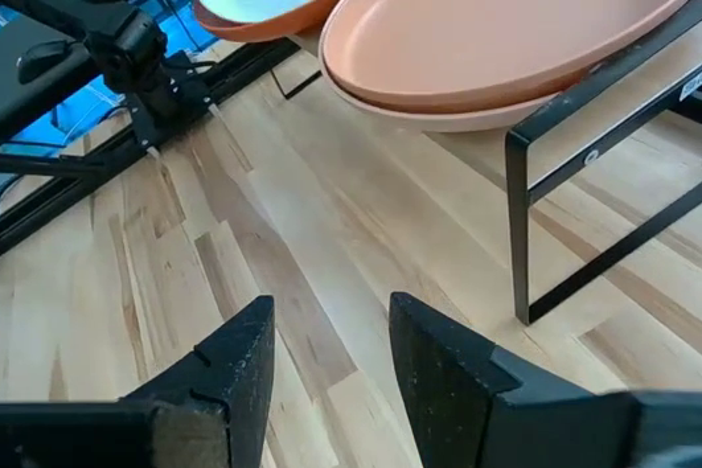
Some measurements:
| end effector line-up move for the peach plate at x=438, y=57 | 3 inches to the right and 3 inches up |
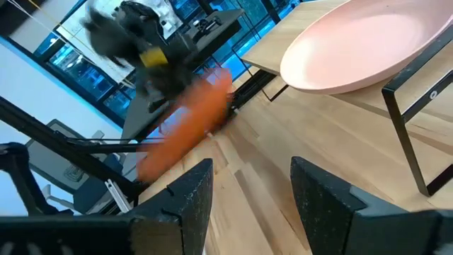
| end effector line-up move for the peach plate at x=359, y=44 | 6 inches to the right and 2 inches up |
